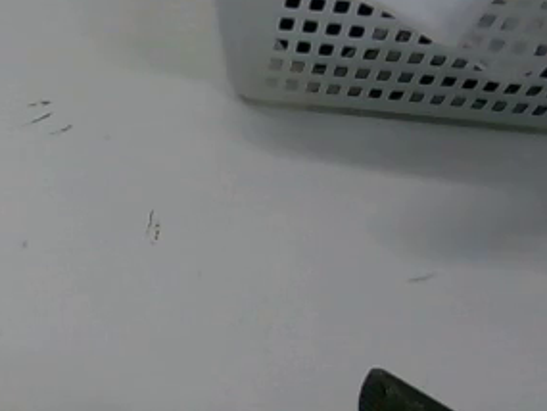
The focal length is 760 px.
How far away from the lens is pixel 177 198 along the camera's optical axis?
0.344 metres

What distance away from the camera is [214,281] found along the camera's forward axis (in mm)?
316

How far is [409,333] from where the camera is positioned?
0.316 meters

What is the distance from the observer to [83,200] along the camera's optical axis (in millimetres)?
334

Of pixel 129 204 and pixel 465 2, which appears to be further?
pixel 129 204

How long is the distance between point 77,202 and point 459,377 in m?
0.178

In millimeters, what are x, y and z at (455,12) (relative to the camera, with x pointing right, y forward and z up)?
(58, 262, 62)

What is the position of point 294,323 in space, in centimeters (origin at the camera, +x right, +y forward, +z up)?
(0.8, 30.9, -4.8)

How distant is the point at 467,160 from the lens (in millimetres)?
395

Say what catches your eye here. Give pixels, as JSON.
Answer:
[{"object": "basket", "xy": [438, 54]}]

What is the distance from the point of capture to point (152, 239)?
1.068ft

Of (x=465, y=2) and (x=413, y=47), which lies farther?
(x=413, y=47)

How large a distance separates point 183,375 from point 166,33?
0.704ft

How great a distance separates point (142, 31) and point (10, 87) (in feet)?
0.276

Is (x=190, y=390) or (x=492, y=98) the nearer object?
(x=190, y=390)

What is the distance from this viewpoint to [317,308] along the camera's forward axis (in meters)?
0.317

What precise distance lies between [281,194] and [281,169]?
16 mm

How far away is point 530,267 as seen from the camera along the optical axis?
35.3cm
